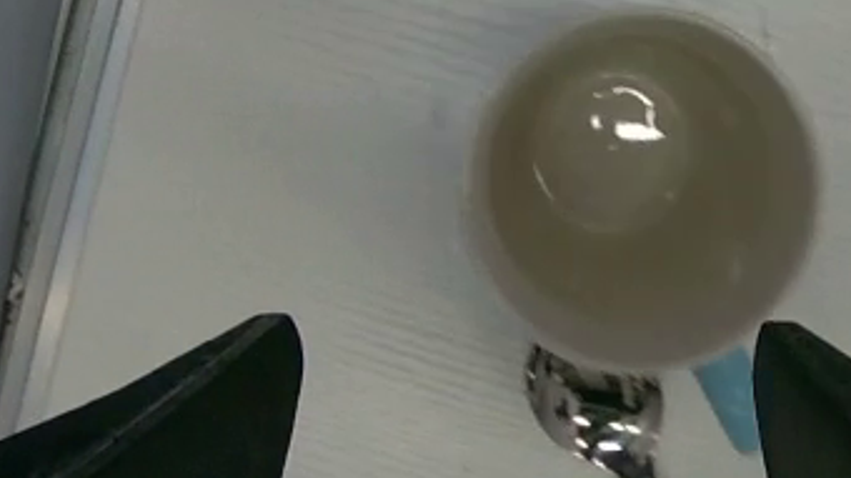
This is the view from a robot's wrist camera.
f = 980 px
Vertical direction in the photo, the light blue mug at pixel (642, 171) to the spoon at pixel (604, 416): down.
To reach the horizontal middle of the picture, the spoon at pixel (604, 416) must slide left.
